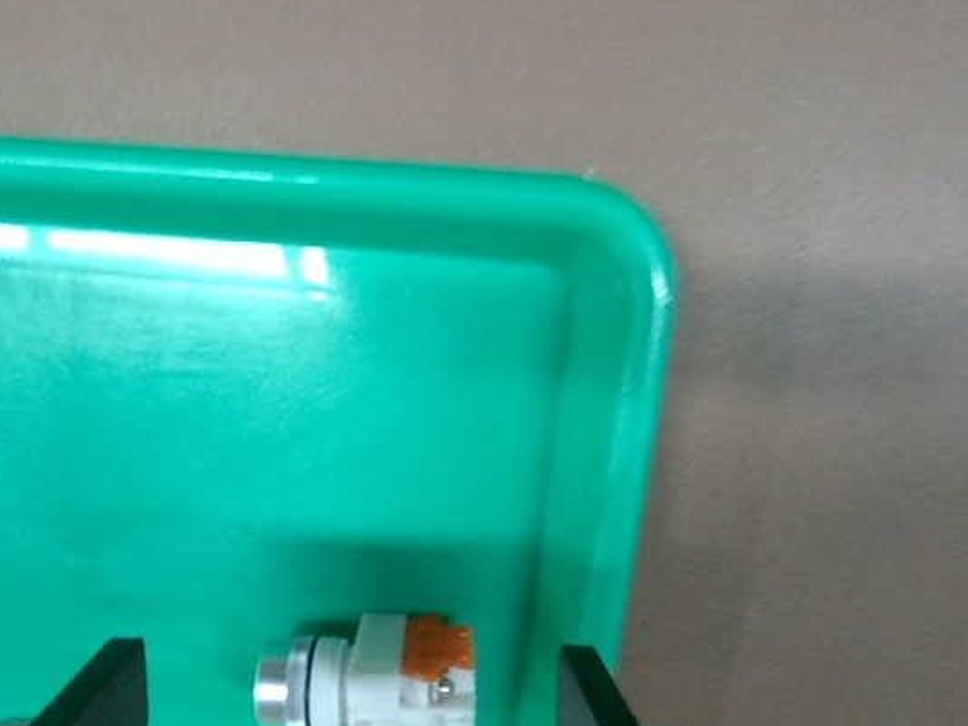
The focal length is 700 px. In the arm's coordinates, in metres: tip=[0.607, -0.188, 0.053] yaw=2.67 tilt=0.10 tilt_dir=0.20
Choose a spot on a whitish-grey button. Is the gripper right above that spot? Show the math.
Whitish-grey button: at (375, 690)
Where the gripper would land: (378, 592)
Error right in the picture ≈ 0.002 m
Error up in the picture ≈ -0.013 m
Picture right, in the arm's axes = (cos(yaw), sin(yaw)) = (cos(2.67), sin(2.67)) = (-0.891, 0.454)
Picture up, in the arm's axes = (-sin(yaw), cos(yaw)) = (-0.454, -0.891)
Move = error right × picture right + error up × picture up = 0.002 × (-0.891, 0.454) + (-0.013) × (-0.454, -0.891) = (0.004, 0.012) m
Target = tip + move = (0.607, -0.188) + (0.004, 0.012) = (0.611, -0.176) m
Distance to move = √(0.004² + 0.012²) = 0.013 m
Lined up (within 0.02 m)? 0.013 < 0.02, so yes
